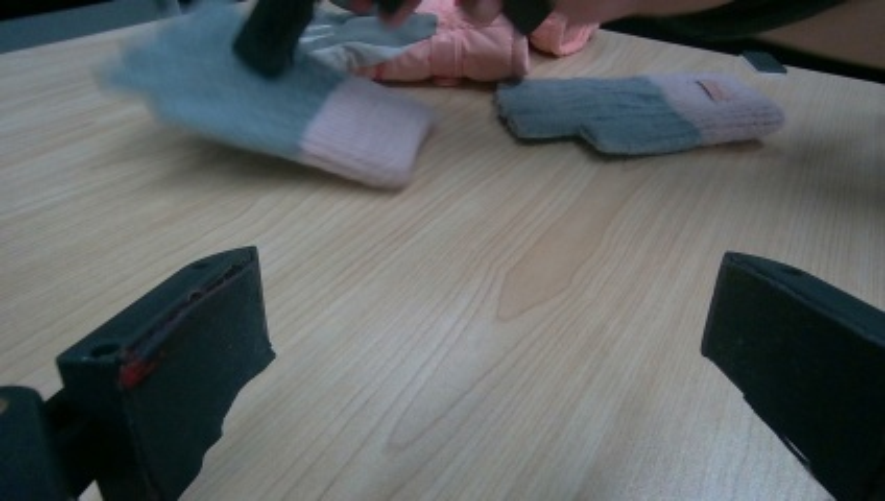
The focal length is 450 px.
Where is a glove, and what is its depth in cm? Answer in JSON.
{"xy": [662, 113], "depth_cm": 27.0}
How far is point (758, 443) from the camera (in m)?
0.129
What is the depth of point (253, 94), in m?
0.225
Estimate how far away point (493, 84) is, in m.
0.329
